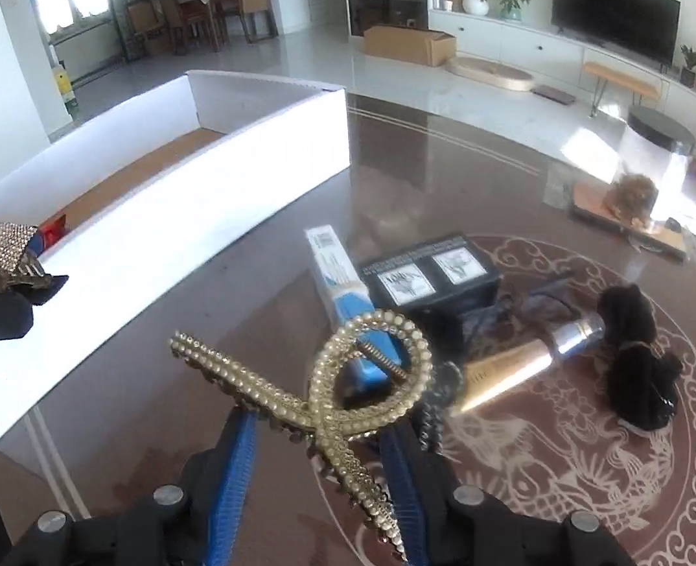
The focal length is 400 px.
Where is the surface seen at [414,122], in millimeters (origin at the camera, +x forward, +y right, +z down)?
(563, 103, -242)

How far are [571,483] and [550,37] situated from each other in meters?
2.813

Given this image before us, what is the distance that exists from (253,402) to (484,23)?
308.1 cm

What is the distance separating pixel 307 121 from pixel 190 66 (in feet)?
12.235

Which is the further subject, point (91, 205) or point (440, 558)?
point (91, 205)

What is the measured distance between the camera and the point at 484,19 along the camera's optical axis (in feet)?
7.456

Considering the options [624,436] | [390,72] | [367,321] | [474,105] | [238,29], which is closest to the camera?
[367,321]

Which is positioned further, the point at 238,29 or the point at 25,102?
the point at 238,29

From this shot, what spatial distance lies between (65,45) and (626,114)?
5819mm

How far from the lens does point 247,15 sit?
137.28 inches

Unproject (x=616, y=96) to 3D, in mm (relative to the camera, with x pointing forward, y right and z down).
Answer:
(1888, 1708, -1205)

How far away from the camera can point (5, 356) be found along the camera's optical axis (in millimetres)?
218

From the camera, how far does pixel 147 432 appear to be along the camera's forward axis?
0.792 feet

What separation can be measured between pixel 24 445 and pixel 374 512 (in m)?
0.307

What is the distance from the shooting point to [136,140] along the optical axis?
509mm

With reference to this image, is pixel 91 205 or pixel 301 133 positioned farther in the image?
pixel 91 205

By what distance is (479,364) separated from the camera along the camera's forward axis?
26.0 centimetres

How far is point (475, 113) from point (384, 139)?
1.660 metres

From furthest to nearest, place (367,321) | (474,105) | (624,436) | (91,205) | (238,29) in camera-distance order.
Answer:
(238,29) → (474,105) → (91,205) → (624,436) → (367,321)

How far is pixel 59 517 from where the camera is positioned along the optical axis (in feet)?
0.178

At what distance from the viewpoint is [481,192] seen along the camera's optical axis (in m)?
0.426

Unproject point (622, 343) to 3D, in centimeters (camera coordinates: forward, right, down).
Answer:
(24.8, 21.0, 4.0)

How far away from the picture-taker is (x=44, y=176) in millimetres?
414
